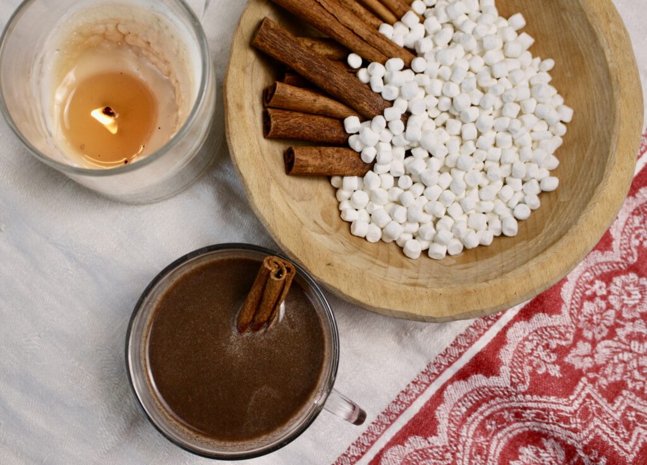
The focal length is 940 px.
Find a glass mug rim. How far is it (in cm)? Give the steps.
Position in the image: (323, 386)
Edges: (148, 285), (325, 404)
Size in the image = √((325 - 148)² + (404 - 285)²) = 213 px
Actual size ≈ 10.2 cm
Distance = focal length × actual size / size in the image = 940 × 10.2 / 213 = 45.0 cm
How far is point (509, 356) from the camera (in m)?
0.50
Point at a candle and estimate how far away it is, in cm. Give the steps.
Position in the image: (108, 119)
Edges: (67, 142), (153, 94)
Size in the image = √((153 - 67)² + (142 - 94)²) = 98 px
Actual size ≈ 4.8 cm
Distance = focal length × actual size / size in the image = 940 × 4.8 / 98 = 46.0 cm
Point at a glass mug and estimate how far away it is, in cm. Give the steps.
Position in the image: (261, 443)
Edges: (131, 318), (364, 416)
Size in the image = √((364 - 131)² + (416 - 318)²) = 253 px
Actual size ≈ 12.1 cm
Distance = focal length × actual size / size in the image = 940 × 12.1 / 253 = 45.0 cm
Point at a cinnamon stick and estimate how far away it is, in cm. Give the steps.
Position in the image: (318, 69)
Edges: (258, 30), (382, 112)
Size in the image = √((382 - 258)² + (112 - 30)²) = 149 px
Actual size ≈ 7.1 cm
Distance = focal length × actual size / size in the image = 940 × 7.1 / 149 = 44.8 cm
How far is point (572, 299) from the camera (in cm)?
50.1
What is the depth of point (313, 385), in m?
0.46
